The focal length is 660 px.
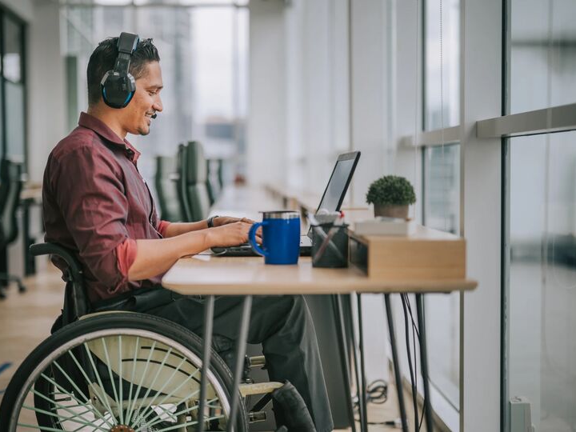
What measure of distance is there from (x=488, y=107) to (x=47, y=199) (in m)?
1.23

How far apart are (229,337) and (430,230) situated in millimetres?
560

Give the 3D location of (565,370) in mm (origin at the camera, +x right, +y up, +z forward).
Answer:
(682, -381, 1625)

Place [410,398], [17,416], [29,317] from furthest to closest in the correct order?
[29,317] → [410,398] → [17,416]

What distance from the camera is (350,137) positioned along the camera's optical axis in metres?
3.33

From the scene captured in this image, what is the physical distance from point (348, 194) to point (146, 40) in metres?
1.86

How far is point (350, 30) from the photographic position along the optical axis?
3.23 metres

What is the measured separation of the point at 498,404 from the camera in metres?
1.97

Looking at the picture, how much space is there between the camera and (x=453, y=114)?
123 inches

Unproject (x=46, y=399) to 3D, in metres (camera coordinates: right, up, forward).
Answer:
(-0.57, -0.44, 1.57)

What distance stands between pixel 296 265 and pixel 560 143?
2.32ft

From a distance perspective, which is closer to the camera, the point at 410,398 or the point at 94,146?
the point at 94,146

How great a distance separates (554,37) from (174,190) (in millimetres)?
3772

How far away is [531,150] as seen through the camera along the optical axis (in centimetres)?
178

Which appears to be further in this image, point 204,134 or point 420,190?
point 204,134

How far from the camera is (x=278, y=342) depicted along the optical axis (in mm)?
1664

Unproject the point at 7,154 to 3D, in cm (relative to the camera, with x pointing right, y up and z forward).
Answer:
(-339, 75, 801)

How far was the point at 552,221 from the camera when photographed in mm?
1683

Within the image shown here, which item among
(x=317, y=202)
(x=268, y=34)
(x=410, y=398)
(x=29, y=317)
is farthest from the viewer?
(x=268, y=34)

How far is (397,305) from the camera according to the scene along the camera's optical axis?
3207 mm

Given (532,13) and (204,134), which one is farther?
(204,134)

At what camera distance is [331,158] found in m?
4.47

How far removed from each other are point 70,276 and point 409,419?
153 cm
